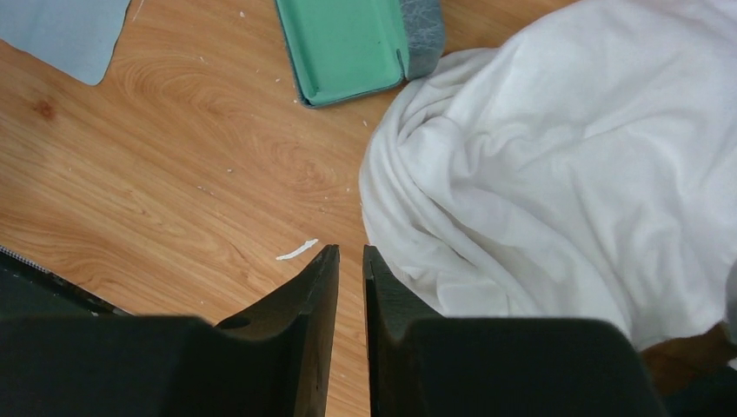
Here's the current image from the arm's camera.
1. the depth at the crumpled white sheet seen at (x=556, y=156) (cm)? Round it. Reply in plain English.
Looking through the camera, the crumpled white sheet seen at (x=556, y=156) is about 22 centimeters away.
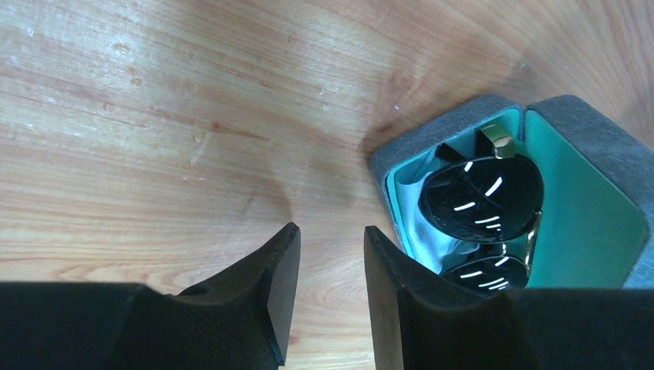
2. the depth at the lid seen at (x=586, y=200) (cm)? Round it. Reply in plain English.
Looking through the camera, the lid seen at (x=586, y=200) is about 12 centimeters away.
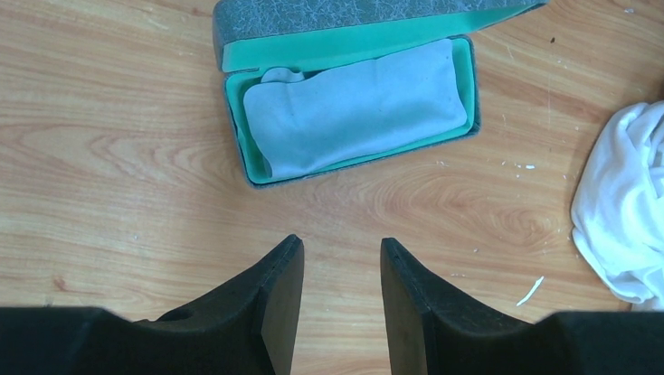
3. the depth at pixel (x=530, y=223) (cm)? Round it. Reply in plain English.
Looking through the camera, pixel (x=530, y=223) is about 31 centimeters away.
